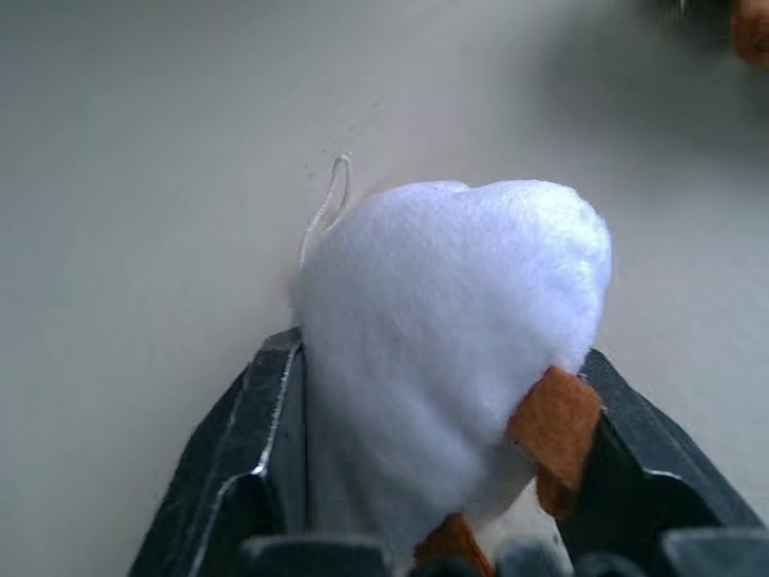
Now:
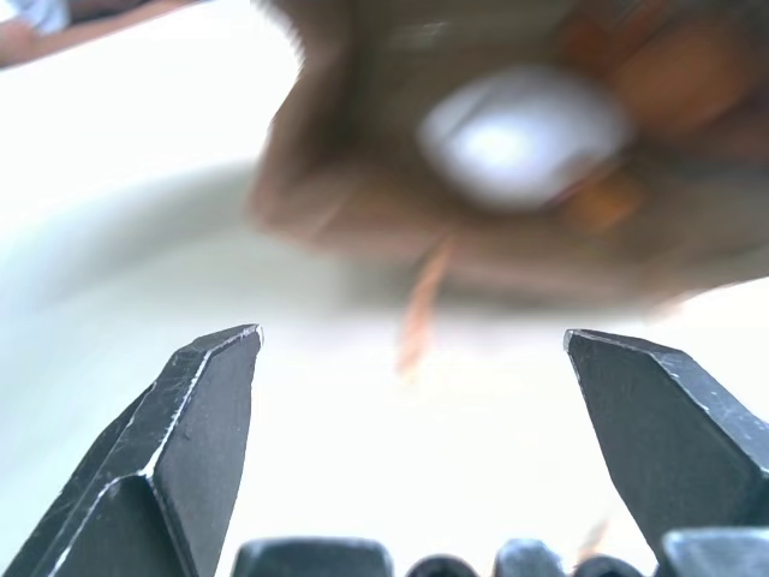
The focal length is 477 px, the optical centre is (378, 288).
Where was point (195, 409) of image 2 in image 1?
on the gripper
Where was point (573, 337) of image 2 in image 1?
on the gripper
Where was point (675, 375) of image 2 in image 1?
on the gripper
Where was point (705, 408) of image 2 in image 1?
on the gripper
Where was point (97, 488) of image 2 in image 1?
on the gripper
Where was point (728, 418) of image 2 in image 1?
on the gripper
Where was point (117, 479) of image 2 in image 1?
on the gripper
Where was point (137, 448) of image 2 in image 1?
on the gripper
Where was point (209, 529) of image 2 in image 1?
on the gripper
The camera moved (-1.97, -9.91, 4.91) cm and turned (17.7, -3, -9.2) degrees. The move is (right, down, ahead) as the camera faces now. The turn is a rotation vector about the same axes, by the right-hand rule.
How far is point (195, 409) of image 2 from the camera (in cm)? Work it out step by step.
Same point in image 1: it moves with the camera, so can't triangulate
Depth by eye ~ 6.8 cm
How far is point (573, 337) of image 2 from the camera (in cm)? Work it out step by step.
Same point in image 1: it moves with the camera, so can't triangulate
Depth by eye ~ 10.3 cm
